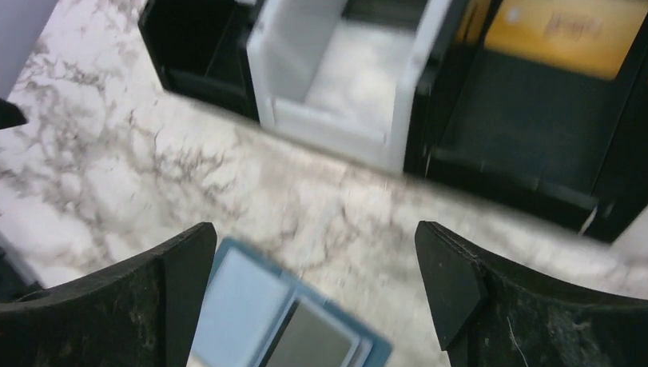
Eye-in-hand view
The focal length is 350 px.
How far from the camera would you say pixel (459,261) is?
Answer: Its depth is about 10.1 cm.
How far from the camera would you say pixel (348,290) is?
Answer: Its depth is about 26.0 cm.
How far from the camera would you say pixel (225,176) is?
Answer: Its depth is about 32.4 cm.
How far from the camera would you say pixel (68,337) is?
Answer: Its depth is about 6.5 cm.
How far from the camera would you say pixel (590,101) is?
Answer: Its depth is about 22.0 cm.
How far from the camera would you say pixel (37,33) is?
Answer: Its depth is about 51.4 cm.
